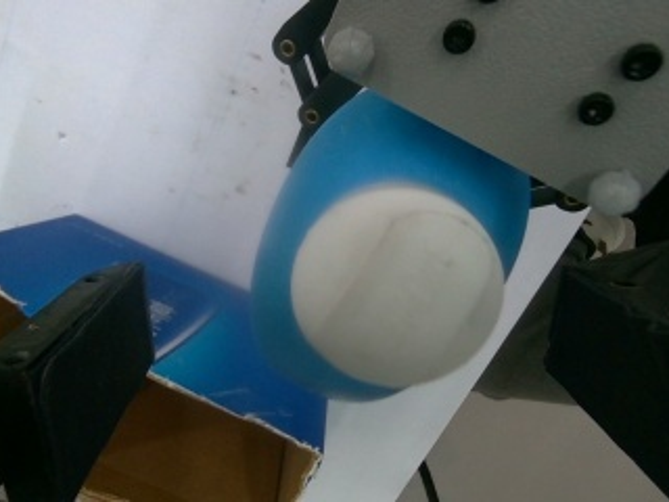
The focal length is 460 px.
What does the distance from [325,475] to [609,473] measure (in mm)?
1174

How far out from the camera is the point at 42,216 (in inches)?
14.84

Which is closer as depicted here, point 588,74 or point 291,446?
point 588,74

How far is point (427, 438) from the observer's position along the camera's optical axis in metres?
0.43

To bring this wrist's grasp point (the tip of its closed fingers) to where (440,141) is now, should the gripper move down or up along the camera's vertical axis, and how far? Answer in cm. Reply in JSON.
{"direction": "up", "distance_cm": 2.9}

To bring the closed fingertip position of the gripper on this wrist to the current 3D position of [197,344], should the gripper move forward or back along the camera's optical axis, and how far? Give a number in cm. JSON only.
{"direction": "forward", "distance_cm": 16.2}

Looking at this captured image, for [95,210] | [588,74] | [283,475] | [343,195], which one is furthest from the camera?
[95,210]

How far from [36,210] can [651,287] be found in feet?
2.01

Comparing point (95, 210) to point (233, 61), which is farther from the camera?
point (95, 210)

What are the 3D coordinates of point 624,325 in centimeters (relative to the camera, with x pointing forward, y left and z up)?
(9.4, -5.7, -1.5)

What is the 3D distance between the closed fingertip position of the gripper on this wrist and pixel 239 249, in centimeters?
28.1

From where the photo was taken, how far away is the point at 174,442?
0.32 metres

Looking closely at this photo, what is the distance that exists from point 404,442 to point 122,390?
1.240 ft

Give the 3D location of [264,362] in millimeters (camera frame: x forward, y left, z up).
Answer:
(294, 46, -73)

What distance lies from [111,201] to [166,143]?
0.07 meters

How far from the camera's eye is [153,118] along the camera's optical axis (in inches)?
14.04

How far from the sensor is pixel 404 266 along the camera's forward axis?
0.08 meters

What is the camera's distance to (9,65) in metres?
0.35

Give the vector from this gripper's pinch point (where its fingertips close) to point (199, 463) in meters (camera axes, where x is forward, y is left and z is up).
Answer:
(0.200, 0.097, -0.143)

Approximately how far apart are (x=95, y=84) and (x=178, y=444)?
28.7 centimetres

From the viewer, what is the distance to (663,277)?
507mm

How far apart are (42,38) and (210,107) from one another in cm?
14.4

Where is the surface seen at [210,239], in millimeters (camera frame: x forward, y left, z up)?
(381, 106, 10)

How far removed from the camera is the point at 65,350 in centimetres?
7.5

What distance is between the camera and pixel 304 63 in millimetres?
142

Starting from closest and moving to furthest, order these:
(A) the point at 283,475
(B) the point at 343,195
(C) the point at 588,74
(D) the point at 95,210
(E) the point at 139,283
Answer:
(C) the point at 588,74 → (B) the point at 343,195 → (E) the point at 139,283 → (A) the point at 283,475 → (D) the point at 95,210

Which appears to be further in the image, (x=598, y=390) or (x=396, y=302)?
(x=598, y=390)
